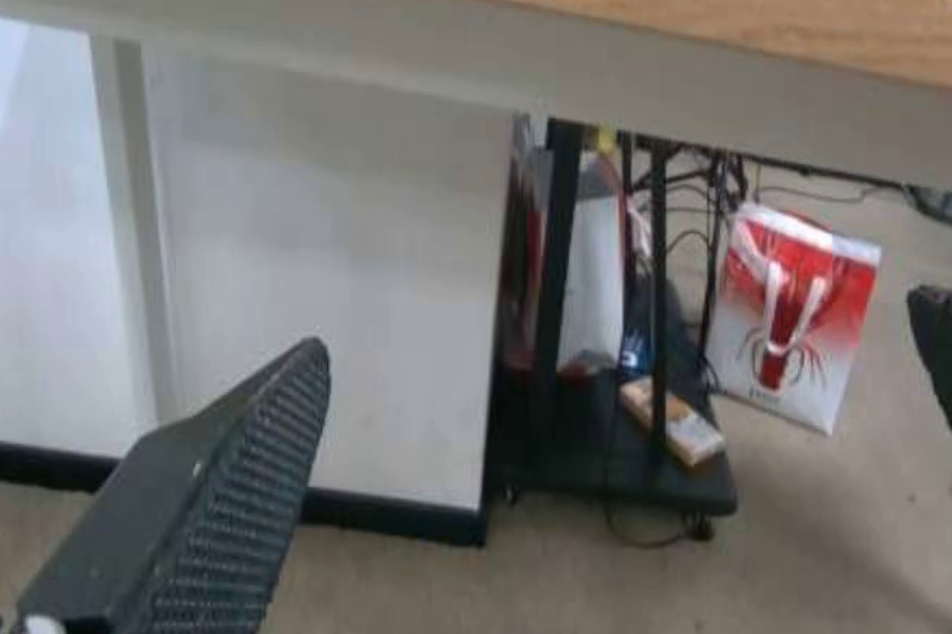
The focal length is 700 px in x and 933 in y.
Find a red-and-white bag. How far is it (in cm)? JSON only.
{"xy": [795, 319], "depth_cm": 139.0}
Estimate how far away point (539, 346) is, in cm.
107.4
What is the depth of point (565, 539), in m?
1.09
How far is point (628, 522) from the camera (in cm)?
114.4
